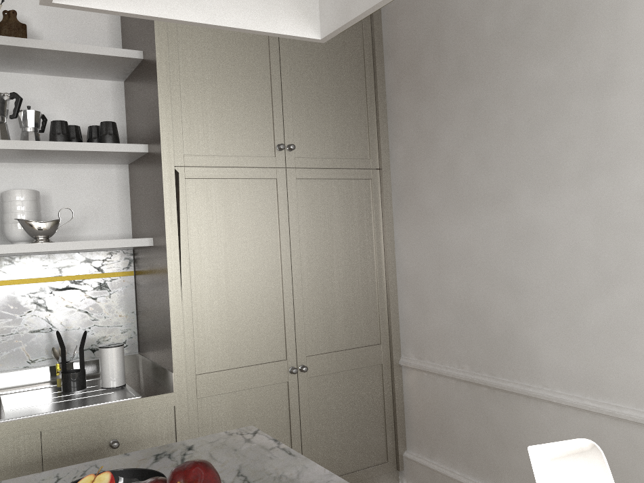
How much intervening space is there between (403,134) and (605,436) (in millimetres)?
1428

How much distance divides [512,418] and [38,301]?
1926 millimetres

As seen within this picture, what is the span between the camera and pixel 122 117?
2.68m

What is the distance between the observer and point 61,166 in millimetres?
2542

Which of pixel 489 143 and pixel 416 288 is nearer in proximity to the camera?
pixel 489 143

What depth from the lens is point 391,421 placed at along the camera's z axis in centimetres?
274

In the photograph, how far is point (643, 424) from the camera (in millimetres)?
1756

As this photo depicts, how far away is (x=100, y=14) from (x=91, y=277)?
116cm

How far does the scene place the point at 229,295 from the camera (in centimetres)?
237

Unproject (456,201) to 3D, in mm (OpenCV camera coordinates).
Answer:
(533, -159, 2389)

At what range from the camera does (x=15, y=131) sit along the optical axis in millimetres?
2459

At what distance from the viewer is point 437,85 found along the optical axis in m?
2.45

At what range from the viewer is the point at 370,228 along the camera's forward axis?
272 cm

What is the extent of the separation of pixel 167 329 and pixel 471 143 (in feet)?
4.44

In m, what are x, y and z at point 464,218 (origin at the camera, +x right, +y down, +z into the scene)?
(0.56, -0.09, 2.35)

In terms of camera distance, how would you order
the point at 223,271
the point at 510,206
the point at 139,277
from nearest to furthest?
the point at 510,206 → the point at 223,271 → the point at 139,277

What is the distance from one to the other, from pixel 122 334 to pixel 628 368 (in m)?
1.98

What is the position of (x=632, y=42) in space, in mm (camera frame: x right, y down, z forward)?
(896, -575, 1730)

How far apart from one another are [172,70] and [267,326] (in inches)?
42.1

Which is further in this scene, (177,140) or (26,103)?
(26,103)

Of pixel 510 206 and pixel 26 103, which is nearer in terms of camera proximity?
pixel 510 206

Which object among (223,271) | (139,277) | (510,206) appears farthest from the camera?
(139,277)

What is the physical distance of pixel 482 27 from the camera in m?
2.22
